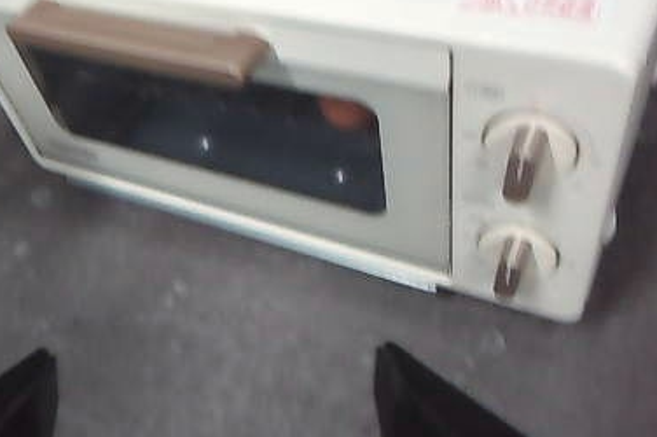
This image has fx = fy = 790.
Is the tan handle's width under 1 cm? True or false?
false
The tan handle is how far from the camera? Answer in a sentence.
Its depth is about 34.2 cm.
